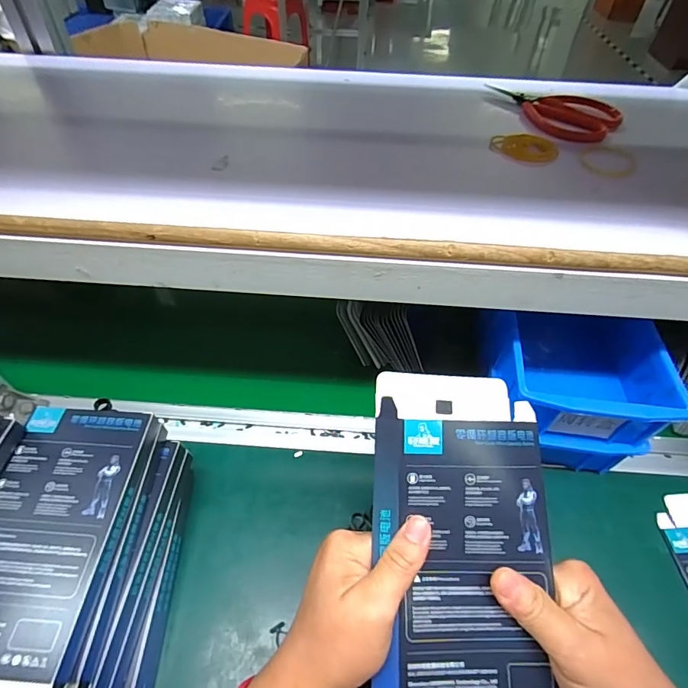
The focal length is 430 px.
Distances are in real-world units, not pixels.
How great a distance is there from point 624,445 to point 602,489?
65mm

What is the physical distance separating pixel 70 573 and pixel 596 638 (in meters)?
0.310

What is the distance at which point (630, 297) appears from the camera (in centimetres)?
31.8

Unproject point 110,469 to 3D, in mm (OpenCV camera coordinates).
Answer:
(-166, 90, 307)

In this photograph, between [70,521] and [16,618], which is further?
[70,521]

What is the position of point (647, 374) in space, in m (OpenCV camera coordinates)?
(0.271, 0.027, 0.384)

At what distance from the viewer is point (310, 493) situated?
16.00 inches

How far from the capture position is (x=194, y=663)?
32.3 cm

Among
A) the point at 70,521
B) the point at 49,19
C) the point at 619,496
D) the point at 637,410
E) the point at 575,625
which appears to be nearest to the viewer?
the point at 575,625

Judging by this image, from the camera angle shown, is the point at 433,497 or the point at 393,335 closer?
the point at 433,497

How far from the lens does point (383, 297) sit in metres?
0.321

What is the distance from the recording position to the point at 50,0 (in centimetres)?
47.6

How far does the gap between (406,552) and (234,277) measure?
0.217 meters

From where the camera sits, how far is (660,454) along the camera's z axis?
45.6cm

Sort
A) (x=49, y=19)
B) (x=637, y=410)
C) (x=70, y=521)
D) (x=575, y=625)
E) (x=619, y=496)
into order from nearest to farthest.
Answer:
1. (x=575, y=625)
2. (x=70, y=521)
3. (x=637, y=410)
4. (x=619, y=496)
5. (x=49, y=19)

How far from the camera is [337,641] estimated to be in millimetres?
224

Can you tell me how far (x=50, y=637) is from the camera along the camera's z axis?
24.8 centimetres

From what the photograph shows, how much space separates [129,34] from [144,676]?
198.3 cm

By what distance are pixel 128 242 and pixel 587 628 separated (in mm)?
369

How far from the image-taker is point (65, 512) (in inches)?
11.40

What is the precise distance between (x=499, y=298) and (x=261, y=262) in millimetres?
176

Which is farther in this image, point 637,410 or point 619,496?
point 619,496

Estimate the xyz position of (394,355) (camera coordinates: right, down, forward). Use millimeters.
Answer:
(55, 13, 468)
